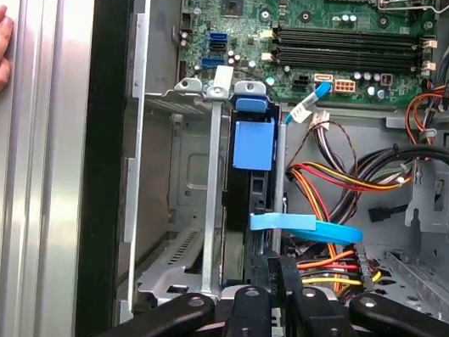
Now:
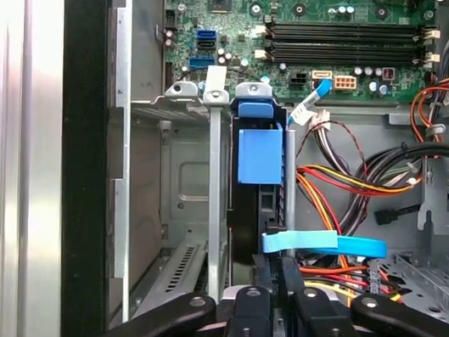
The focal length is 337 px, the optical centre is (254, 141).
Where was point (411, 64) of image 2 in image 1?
[409, 72]
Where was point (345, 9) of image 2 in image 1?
[348, 18]
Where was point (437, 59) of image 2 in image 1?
[433, 68]
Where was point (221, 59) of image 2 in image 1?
[231, 60]
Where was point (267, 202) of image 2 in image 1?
[258, 186]
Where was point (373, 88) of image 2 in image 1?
[371, 92]
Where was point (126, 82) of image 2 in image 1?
[141, 76]
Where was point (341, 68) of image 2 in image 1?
[342, 72]
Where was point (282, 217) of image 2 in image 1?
[272, 202]
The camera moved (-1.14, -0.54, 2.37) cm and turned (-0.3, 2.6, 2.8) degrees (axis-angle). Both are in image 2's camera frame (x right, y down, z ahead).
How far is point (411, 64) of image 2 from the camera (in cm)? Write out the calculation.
Same point in image 1: (409, 72)
Lens distortion: small
Corrected for the turn = (409, 72) rotated by (0.3, -2.6, -2.8) degrees = (388, 65)
Parallax in x = 388 − 411 = -23 px
Pixels from centre = 388 − 254 = 134 px
Depth = (focal length × move right − pixels from centre × move ahead) / parallax = (337 × (-1.14) − 134 × 2.37) / (-23) = (-384.18 − 317.58) / (-23) = -701.76 / (-23) = 30.5 cm
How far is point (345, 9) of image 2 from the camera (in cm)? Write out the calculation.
Same point in image 1: (348, 18)
Lens distortion: small
Corrected for the turn = (348, 18) rotated by (0.3, -2.6, -2.8) degrees = (326, 13)
Parallax in x = 326 − 345 = -19 px
Pixels from centre = 326 − 254 = 72 px
Depth = (focal length × move right − pixels from centre × move ahead) / parallax = (337 × (-1.14) − 72 × 2.37) / (-19) = (-384.18 − 170.64) / (-19) = -554.82 / (-19) = 29.2 cm
